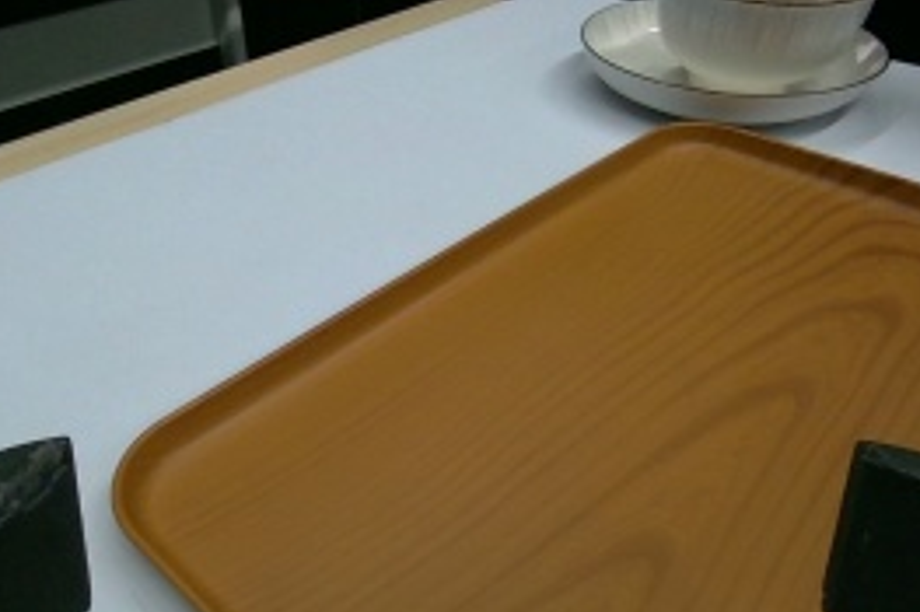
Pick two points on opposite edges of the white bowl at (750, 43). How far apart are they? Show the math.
Real size ≈ 10.0 cm
Edge pixels: (666, 43), (851, 43)
Apparent size = 851 - 666 = 185 px
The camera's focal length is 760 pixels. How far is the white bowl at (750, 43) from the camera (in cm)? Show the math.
Distance = focal length · real size / apparent size = 760 · 10.0 / 185 = 41.1 cm
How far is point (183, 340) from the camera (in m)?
0.314
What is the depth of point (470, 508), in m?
0.245
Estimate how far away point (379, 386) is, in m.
0.286
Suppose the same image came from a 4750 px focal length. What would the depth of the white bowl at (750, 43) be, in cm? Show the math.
Distance = focal length · real size / apparent size = 4750 · 10.0 / 185 = 256.8 cm
